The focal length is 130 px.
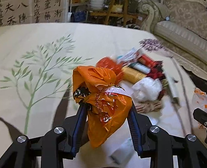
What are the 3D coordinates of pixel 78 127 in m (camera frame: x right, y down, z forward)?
(-0.018, 0.032, 0.087)

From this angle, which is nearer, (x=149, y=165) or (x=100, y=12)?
(x=149, y=165)

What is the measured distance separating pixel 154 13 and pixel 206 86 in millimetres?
1319

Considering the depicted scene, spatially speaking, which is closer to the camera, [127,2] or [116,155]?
[116,155]

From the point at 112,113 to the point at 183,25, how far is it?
7.186 ft

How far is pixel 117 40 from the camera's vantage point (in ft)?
1.237

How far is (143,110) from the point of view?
19.3cm

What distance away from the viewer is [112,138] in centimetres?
16.2

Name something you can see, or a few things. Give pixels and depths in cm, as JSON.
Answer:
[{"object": "crumpled orange bag", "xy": [104, 101], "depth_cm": 11.3}]

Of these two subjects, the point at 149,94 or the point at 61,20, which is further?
the point at 61,20

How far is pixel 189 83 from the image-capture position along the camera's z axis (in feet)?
0.886

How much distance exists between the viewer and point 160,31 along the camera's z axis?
4.618 ft

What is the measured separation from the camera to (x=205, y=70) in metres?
1.233

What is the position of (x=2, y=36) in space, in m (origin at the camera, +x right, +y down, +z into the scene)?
(-0.361, -0.158, 0.322)

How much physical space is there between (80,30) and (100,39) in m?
0.088

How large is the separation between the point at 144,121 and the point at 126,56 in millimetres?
209

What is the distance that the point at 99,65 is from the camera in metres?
0.205

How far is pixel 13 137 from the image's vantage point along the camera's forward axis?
0.432 feet
